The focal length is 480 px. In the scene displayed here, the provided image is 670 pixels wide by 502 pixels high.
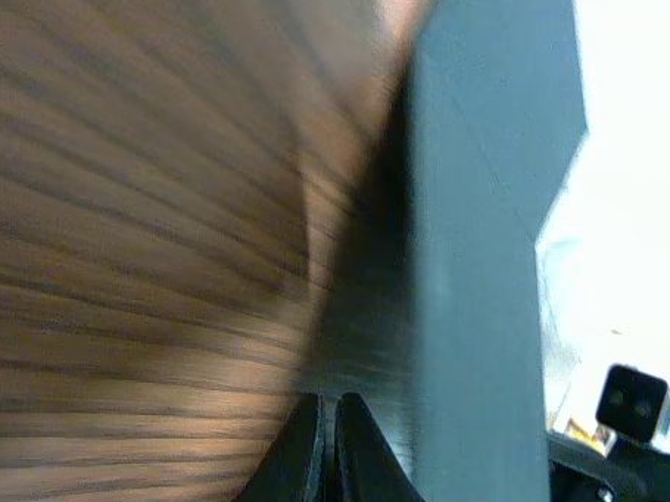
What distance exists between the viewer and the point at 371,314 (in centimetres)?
15.8

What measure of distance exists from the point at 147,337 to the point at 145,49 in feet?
0.17

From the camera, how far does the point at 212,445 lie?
0.12 meters

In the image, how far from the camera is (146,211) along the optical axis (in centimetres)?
7.9

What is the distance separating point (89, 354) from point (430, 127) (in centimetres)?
9.7

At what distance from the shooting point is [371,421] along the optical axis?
0.08 m

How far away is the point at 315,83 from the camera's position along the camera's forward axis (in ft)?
0.33

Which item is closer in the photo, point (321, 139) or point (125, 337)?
point (125, 337)

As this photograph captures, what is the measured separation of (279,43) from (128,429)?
80 mm

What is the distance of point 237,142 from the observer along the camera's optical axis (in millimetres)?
89

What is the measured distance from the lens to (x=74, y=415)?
8.3cm

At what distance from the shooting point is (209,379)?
0.11m

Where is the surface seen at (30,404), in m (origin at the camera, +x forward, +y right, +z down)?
(0.075, -0.049, 0.025)

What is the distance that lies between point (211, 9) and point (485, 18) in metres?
0.10

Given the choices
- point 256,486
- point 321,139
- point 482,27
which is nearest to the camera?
point 256,486

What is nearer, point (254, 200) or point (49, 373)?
point (49, 373)

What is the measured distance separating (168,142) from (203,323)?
1.55 inches

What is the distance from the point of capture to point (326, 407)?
15.7 centimetres

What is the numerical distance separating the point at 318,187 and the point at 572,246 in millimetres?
348

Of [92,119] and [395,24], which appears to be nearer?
[92,119]

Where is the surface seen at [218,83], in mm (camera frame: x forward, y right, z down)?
(81, -20, -29)

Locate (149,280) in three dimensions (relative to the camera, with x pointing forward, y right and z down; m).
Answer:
(0.085, -0.033, 0.005)

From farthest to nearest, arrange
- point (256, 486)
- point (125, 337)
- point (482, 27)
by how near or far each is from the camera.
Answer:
point (482, 27)
point (125, 337)
point (256, 486)
